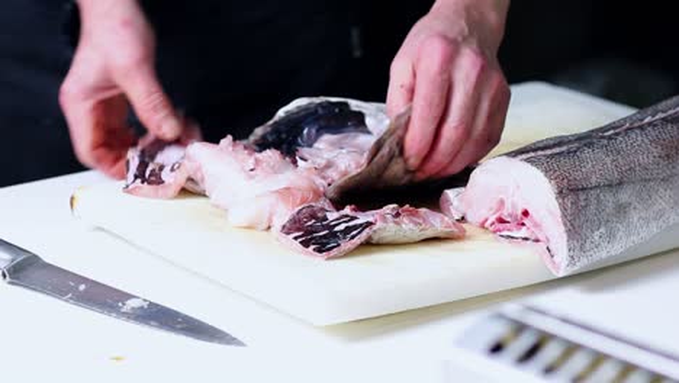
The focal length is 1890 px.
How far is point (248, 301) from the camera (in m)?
1.380
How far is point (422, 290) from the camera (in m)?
1.356
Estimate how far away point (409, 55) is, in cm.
155.2
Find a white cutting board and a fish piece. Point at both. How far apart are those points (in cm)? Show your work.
White cutting board: at (363, 266), depth: about 137.3 cm
Fish piece: at (361, 228), depth: about 139.0 cm
Difference in the image plane: about 2.7 cm
Depth difference = 139.0 - 137.3 = 1.7 cm
Distance = sqrt(difference in the image plane^2 + depth difference^2) = sqrt(2.7^2 + 1.7^2) = 3.2 cm
